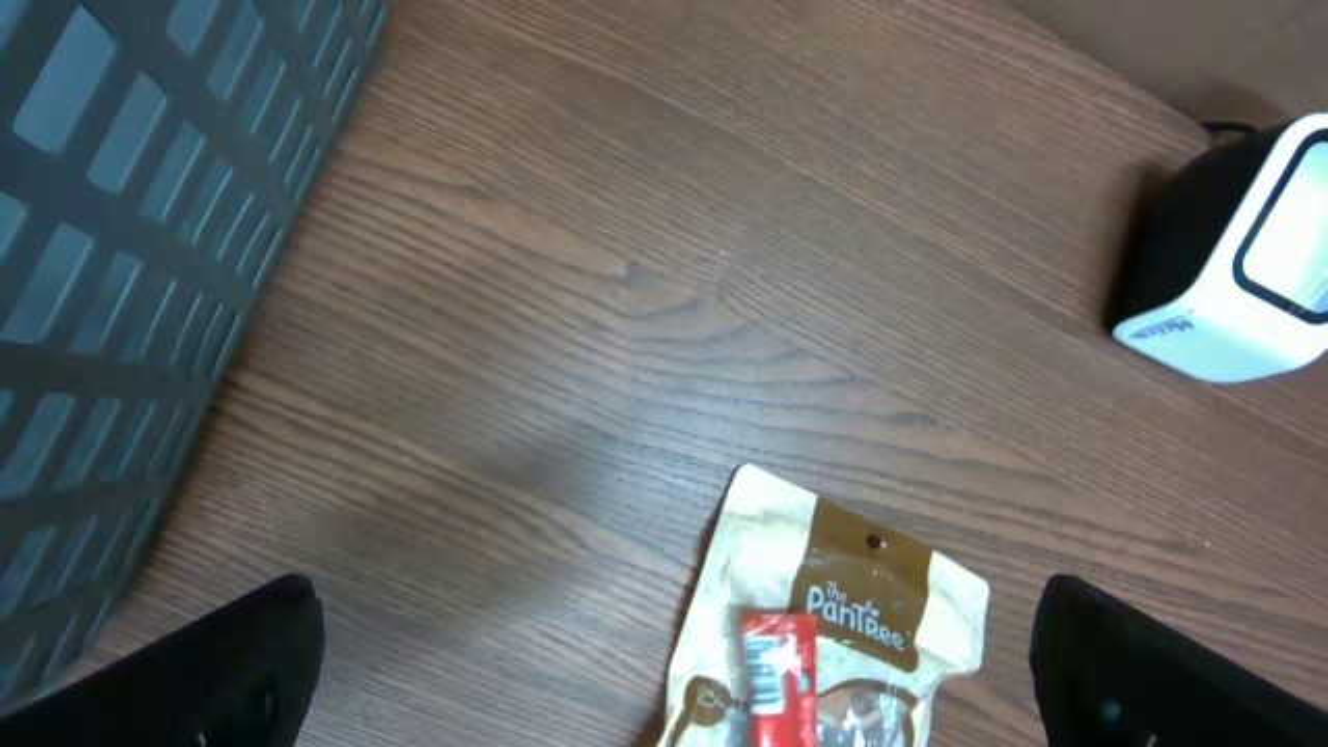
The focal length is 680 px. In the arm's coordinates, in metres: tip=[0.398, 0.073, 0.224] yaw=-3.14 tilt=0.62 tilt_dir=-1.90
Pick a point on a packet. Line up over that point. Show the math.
Packet: pixel (799, 557)
Spot straight below the gripper: (550, 504)
Error right in the image ≈ 0.119 m
Error up in the image ≈ -0.024 m
Image right, in the arm's axes = (cos(yaw), sin(yaw)) = (cos(-3.14), sin(-3.14)) = (-1.000, -0.002)
Image up, in the arm's axes = (-sin(yaw), cos(yaw)) = (0.002, -1.000)
Move = error right × image right + error up × image up = 0.119 × (-1.000, -0.002) + (-0.024) × (0.002, -1.000) = (-0.119, 0.024) m
Target = tip + move = (0.398, 0.073) + (-0.119, 0.024) = (0.279, 0.097) m
Distance to move = √((-0.119)² + 0.024²) = 0.121 m
Lined up already (within 0.02 m)? 0.121 ≥ 0.02, so no
